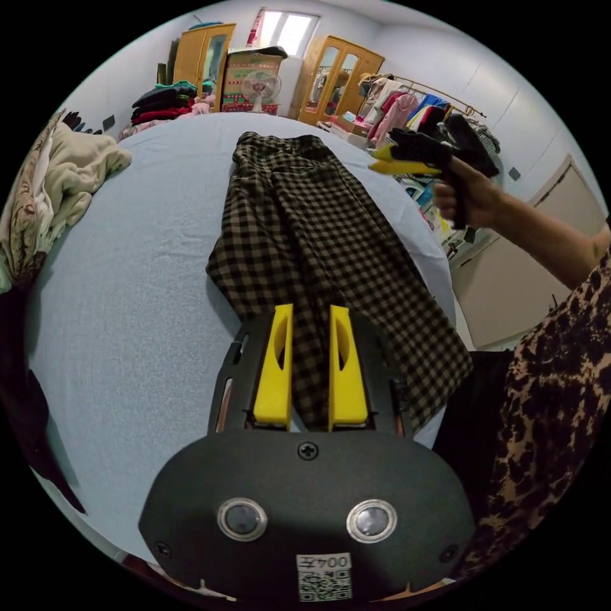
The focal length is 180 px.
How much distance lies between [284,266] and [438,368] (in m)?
0.257

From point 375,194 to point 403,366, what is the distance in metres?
0.424

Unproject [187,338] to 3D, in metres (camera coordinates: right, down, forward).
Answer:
(-0.133, 0.029, 0.173)

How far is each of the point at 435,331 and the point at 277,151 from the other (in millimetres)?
497

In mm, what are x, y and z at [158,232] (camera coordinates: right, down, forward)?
(-231, -123, 205)

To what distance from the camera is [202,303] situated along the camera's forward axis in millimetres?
191

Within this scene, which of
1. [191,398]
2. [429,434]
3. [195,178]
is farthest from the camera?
[195,178]

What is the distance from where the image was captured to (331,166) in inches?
11.60

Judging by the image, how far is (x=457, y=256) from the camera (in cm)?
169.2

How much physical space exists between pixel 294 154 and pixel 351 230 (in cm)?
25.1

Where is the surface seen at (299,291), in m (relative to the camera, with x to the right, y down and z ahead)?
(-0.009, -0.024, 0.215)

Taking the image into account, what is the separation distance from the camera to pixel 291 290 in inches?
8.40

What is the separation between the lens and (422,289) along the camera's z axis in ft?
0.865

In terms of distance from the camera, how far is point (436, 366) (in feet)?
0.697

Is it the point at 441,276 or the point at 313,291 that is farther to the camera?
the point at 441,276

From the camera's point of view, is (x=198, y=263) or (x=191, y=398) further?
(x=198, y=263)

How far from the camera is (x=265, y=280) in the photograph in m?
0.204

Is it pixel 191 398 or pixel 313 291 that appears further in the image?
pixel 313 291

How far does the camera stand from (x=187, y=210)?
9.12 inches

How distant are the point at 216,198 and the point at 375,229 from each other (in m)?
0.292

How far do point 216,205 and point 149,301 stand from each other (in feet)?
0.617

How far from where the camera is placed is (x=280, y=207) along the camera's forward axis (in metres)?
0.254

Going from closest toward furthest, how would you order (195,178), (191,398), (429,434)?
(191,398), (429,434), (195,178)
